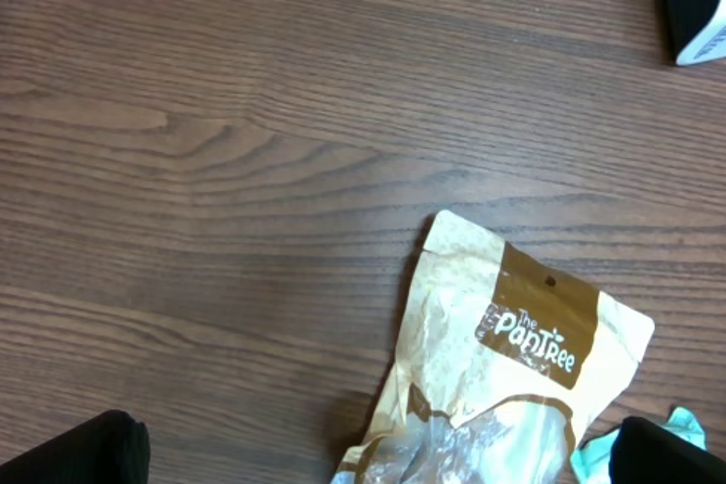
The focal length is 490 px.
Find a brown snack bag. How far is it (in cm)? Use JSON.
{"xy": [522, 344], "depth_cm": 25.9}
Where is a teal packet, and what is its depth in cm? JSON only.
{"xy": [592, 456], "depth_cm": 29.4}
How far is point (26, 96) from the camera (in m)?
0.29
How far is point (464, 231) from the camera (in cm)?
27.3
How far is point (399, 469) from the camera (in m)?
0.27
